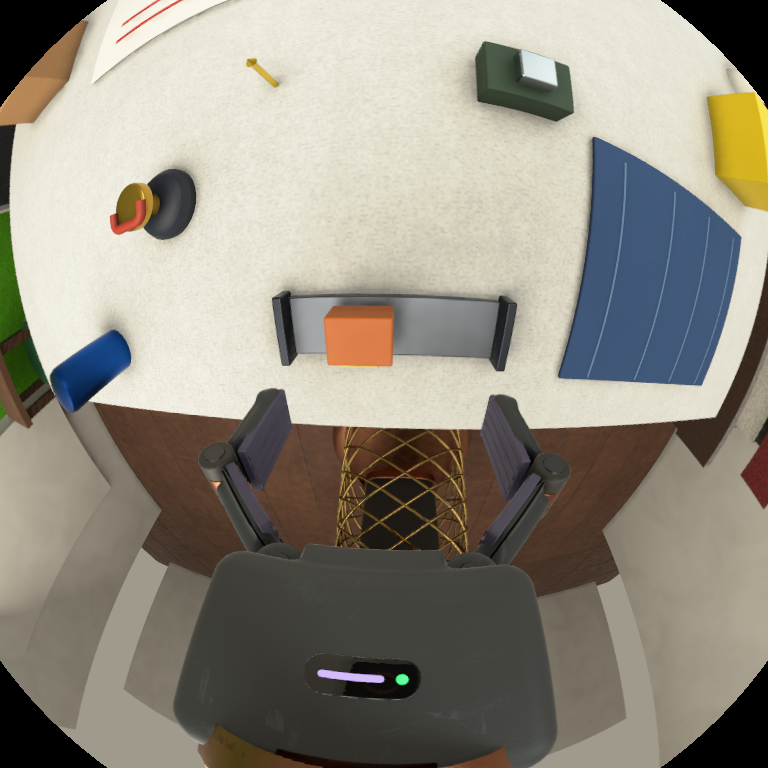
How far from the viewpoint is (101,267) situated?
9.00 inches

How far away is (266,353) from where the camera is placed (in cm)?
29.2

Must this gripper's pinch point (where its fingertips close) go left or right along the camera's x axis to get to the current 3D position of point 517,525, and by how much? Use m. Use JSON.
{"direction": "right", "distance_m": 0.038}

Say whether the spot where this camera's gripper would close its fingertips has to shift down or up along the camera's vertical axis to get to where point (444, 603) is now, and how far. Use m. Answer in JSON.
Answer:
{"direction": "down", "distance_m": 0.027}

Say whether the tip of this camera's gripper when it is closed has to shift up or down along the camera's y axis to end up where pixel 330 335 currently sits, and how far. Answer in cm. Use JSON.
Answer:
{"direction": "up", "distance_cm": 5.3}

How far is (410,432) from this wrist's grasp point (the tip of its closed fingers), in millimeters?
902

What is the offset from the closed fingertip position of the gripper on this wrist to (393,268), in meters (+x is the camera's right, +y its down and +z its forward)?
(0.008, -0.117, 0.106)

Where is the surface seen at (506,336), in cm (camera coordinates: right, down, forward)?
(11.2, -4.4, 24.3)

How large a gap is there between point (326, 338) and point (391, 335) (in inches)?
2.10

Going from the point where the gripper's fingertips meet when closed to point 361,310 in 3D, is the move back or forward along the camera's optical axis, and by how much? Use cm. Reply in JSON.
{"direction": "forward", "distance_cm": 9.9}

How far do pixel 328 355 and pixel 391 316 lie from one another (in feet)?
0.205

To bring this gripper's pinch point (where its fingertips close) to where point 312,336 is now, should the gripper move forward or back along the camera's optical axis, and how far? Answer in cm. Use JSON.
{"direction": "forward", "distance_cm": 13.6}

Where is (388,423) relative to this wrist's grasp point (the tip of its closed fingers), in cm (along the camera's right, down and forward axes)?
(0.4, 3.3, 19.8)

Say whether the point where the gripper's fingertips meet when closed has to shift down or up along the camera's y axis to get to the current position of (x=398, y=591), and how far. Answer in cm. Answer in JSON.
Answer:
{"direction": "down", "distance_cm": 2.5}

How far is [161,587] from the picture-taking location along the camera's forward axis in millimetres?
2721

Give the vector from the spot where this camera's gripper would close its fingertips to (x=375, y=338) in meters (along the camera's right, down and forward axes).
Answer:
(-0.008, -0.050, 0.092)

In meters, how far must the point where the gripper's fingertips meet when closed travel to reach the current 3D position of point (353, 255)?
0.166

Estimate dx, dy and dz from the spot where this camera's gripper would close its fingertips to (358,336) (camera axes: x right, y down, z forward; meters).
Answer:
(-0.022, -0.052, 0.091)

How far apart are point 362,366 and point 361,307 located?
52mm

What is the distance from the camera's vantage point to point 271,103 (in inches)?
6.10
